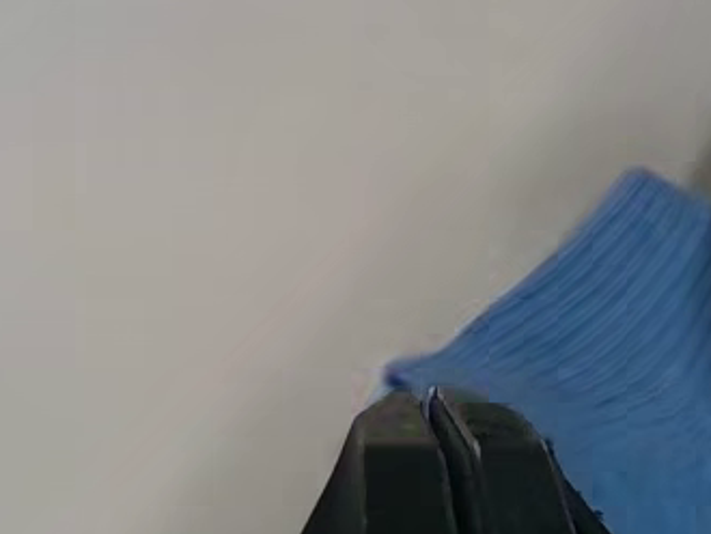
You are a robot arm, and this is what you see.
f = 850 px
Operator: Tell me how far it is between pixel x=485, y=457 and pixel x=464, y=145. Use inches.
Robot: approx. 7.2 in
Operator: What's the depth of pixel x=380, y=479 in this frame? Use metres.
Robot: approx. 0.071 m
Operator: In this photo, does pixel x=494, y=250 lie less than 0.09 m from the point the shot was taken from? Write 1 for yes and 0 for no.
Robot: 0
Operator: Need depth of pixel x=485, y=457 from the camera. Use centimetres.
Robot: approx. 7.2 cm
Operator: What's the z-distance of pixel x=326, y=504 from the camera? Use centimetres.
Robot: approx. 7.4 cm
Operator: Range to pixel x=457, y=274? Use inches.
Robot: approx. 8.3 in
